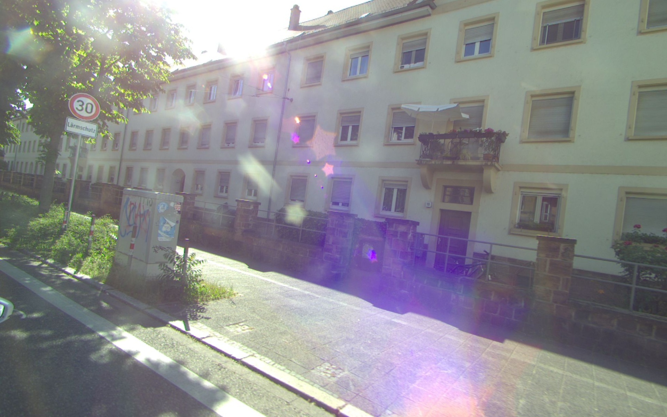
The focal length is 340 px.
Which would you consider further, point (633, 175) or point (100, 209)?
point (100, 209)

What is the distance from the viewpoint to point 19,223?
8638 mm

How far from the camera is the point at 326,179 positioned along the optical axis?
1643cm

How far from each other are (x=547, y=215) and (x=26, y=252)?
45.8 ft

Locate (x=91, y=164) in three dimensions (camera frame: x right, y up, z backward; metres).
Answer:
(-24.84, 5.21, -34.93)

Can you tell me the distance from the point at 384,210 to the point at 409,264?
25.2 feet

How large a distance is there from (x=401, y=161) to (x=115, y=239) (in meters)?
10.5

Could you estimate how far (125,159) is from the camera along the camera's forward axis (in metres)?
30.0

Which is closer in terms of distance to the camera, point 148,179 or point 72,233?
point 72,233

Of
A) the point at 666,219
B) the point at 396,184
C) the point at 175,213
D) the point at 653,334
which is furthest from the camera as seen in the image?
the point at 396,184

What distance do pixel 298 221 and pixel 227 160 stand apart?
13.2m

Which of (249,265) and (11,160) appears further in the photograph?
(11,160)

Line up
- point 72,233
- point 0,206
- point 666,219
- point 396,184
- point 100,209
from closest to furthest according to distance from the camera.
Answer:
1. point 72,233
2. point 666,219
3. point 0,206
4. point 396,184
5. point 100,209

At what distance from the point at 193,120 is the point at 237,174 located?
670 centimetres

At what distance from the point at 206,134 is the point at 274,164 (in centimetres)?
756

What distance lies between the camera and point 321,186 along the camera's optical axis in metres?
16.6

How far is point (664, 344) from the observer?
478cm

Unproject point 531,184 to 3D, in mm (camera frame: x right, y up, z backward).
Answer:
(6450, 1043, -11255)

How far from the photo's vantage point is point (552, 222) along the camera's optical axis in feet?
36.6

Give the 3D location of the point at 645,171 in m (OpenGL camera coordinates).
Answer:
(8.72, 1.25, -9.62)

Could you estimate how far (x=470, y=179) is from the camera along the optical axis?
12.5 meters

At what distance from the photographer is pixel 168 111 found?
86.3 feet

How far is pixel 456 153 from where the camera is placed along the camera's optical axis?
12.0 meters
